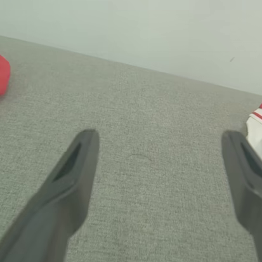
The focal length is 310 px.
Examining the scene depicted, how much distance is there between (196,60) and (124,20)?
0.582 ft

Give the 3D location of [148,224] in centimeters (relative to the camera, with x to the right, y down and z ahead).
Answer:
(1.3, 6.8, 23.4)

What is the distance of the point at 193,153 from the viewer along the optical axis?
30.3cm

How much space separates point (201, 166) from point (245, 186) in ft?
0.702

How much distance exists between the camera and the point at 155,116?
0.344 m

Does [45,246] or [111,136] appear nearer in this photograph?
[45,246]

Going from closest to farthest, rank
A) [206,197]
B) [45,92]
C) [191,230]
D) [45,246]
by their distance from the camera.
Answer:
[45,246] → [191,230] → [206,197] → [45,92]

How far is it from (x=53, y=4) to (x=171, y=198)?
49.5cm

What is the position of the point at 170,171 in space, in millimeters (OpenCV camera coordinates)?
(35, 35, 278)

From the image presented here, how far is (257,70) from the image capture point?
0.675m

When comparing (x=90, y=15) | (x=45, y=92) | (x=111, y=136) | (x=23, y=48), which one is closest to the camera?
(x=111, y=136)

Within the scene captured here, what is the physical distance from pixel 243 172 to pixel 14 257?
5.9cm

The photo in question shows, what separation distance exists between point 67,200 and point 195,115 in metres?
0.302

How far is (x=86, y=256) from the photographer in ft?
0.684

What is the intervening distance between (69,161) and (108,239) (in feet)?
0.470

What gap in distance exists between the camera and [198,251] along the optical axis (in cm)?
22.5

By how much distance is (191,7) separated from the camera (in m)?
0.602

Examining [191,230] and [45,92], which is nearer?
[191,230]

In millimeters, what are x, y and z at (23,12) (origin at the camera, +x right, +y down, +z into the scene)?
(-213, -234, 610)

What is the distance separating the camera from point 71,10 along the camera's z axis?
607 millimetres

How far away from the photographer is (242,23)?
618 millimetres

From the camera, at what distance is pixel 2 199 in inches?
8.94

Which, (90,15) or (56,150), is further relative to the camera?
(90,15)
